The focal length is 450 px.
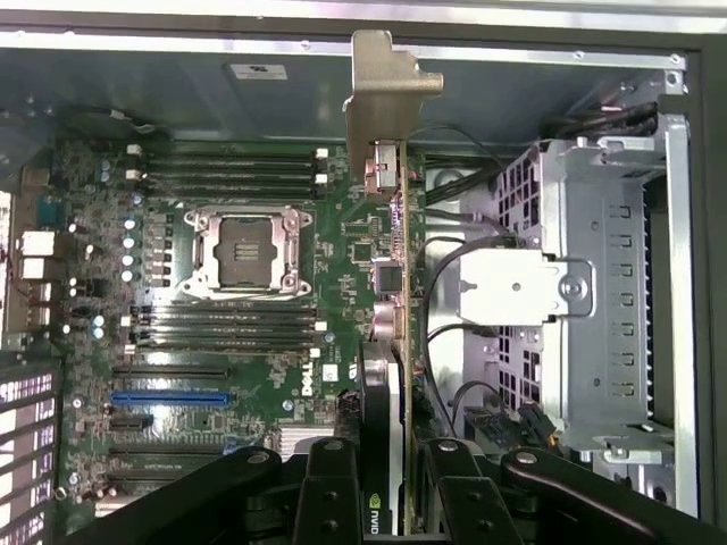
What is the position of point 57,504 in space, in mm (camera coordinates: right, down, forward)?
(-237, 177, 344)

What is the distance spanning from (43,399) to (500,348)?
354mm

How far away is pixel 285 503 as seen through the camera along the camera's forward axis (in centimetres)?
9.6

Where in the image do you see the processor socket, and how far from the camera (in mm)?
(248, 252), 357 mm

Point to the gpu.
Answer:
(391,285)

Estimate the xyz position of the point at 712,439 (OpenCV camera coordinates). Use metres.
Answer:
(0.170, 0.079, 0.214)

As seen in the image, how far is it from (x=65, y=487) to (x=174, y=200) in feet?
0.790

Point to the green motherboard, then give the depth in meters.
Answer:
(250,375), 0.354 meters

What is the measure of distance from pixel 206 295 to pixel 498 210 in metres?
0.249

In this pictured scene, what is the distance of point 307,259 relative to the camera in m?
0.360

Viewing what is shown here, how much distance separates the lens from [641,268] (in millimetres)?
286

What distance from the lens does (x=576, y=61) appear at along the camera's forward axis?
22.6 cm

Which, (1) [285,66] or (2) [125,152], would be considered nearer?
(1) [285,66]

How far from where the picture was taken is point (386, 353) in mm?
144

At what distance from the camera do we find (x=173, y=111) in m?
0.315

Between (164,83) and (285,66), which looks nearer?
(285,66)

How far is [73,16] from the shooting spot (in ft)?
0.708

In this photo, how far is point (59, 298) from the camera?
0.348 metres

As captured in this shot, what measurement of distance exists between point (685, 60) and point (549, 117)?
8.7 centimetres

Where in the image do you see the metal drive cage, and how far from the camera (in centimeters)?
[603, 285], 28.4 centimeters
